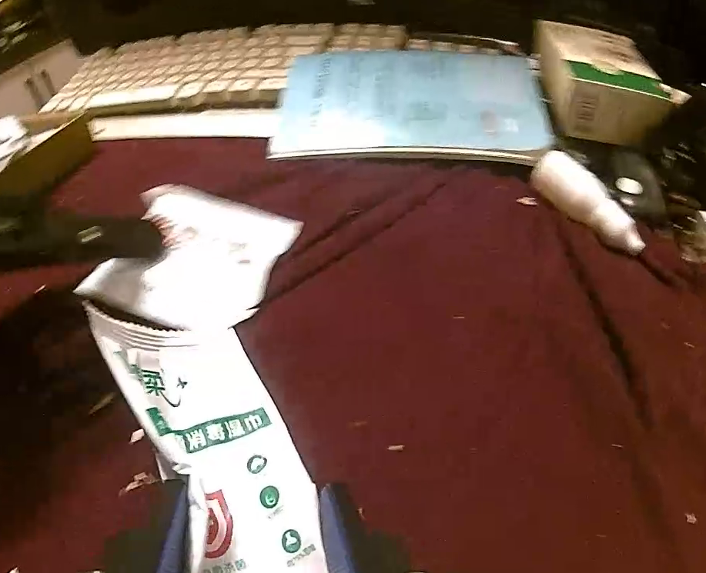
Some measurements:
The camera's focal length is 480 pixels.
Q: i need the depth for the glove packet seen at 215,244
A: Approx. 20.3 cm.
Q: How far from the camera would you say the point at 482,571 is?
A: Approx. 10.7 cm.
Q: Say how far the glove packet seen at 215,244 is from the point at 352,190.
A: Approx. 8.3 cm.
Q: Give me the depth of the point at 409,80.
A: Approx. 29.8 cm.
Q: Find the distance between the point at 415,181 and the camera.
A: Approx. 25.5 cm.
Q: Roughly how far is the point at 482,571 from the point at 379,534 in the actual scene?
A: Approx. 4.1 cm.
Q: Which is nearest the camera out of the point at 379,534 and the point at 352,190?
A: The point at 379,534.
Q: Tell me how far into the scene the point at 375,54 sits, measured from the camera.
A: Approx. 32.1 cm.
